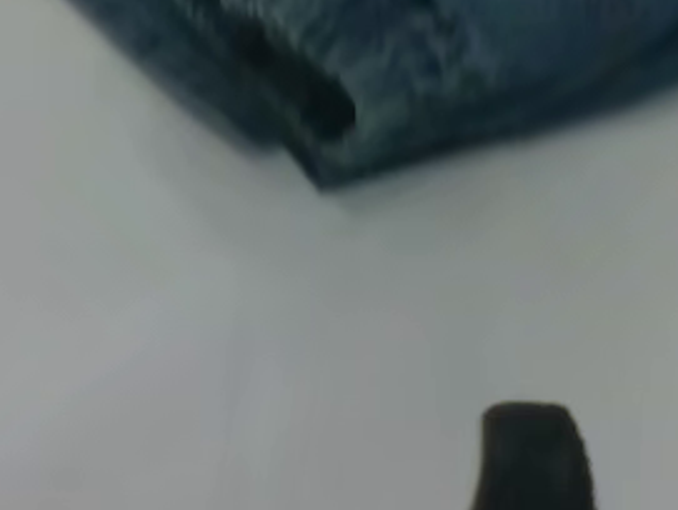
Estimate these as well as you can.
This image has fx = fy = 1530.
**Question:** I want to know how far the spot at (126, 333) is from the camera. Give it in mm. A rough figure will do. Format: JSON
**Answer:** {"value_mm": 519}

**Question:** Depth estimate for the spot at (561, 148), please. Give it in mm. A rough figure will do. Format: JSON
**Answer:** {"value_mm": 565}

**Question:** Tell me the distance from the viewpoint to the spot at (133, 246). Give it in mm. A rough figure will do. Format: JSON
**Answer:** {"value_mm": 537}

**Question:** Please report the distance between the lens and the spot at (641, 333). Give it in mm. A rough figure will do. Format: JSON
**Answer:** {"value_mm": 527}

